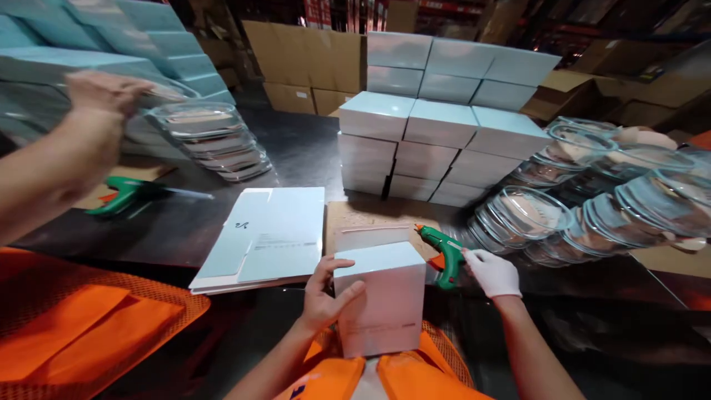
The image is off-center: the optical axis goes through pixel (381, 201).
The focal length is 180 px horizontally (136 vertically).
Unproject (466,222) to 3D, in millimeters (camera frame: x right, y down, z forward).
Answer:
(243, 81, 507)

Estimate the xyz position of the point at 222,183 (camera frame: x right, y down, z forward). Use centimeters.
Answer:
(-53.5, -7.8, 59.1)

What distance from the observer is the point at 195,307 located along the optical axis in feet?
1.400

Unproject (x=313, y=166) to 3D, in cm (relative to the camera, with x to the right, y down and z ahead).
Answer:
(-23.4, -15.6, 60.1)

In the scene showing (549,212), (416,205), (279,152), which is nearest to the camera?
(549,212)

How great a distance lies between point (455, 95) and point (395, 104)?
164mm

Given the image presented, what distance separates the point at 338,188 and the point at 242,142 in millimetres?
281

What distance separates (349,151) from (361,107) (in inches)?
4.61

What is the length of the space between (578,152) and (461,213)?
287mm

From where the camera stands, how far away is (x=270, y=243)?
33.4cm

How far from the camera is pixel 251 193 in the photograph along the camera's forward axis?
0.410m

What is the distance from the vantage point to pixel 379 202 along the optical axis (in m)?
0.552

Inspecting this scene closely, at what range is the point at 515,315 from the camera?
264 millimetres

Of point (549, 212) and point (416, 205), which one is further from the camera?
point (416, 205)

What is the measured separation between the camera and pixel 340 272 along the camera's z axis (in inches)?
10.05

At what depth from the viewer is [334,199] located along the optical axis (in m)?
0.512

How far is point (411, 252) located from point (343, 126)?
13.20 inches

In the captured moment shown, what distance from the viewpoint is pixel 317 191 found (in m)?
0.443

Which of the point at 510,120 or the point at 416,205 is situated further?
the point at 416,205

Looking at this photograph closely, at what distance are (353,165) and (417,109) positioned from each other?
0.206 metres

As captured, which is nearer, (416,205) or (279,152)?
(416,205)

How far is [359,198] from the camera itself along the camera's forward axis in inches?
21.51

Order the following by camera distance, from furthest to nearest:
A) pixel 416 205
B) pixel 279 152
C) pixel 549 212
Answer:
pixel 279 152 > pixel 416 205 > pixel 549 212
